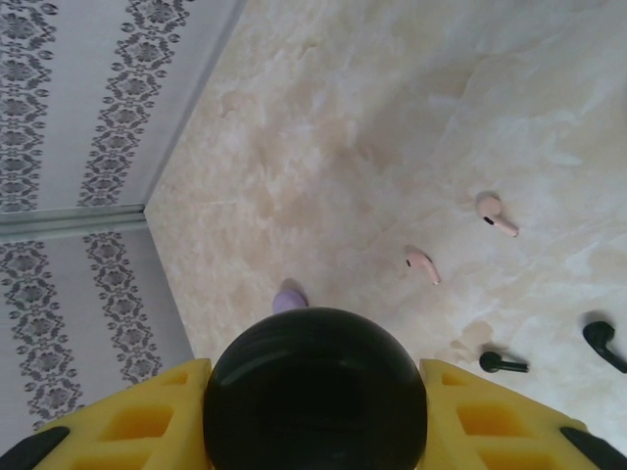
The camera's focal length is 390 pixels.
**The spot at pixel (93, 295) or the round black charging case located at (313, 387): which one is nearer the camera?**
round black charging case located at (313, 387)

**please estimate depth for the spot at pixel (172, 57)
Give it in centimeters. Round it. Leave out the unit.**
51

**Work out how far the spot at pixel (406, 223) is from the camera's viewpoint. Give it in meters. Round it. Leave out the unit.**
0.33

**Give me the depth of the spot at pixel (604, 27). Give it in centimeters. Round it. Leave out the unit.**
21

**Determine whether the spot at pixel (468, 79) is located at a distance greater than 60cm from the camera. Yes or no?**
no

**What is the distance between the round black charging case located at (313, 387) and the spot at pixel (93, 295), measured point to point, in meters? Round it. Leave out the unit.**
0.75

